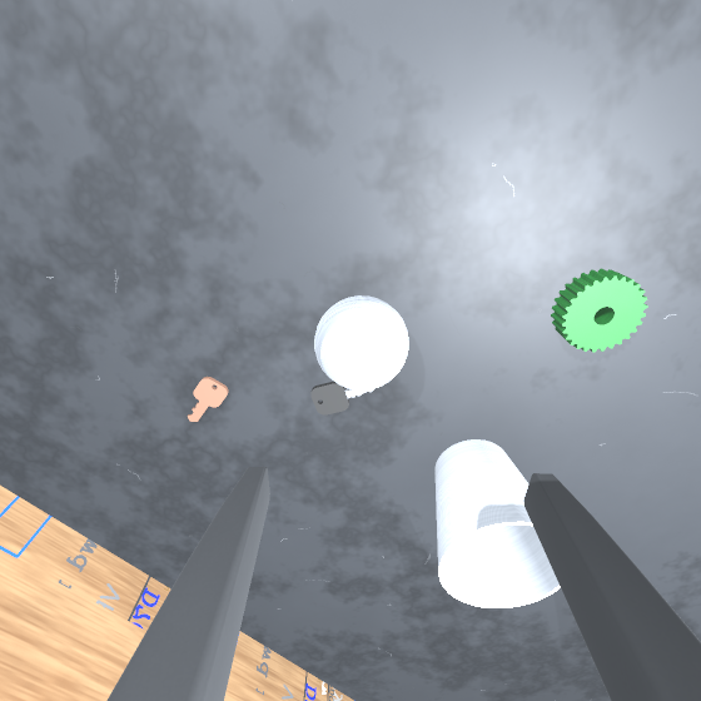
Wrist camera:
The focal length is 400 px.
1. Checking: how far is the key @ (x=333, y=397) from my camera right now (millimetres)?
290 millimetres
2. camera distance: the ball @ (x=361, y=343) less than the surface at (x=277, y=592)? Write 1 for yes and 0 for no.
1
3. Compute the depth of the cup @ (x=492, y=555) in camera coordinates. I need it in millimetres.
291 millimetres
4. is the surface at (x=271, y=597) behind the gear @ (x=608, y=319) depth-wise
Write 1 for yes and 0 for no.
1
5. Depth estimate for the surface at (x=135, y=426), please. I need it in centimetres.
30.9 centimetres
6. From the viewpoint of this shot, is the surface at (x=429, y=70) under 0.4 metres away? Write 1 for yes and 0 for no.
1
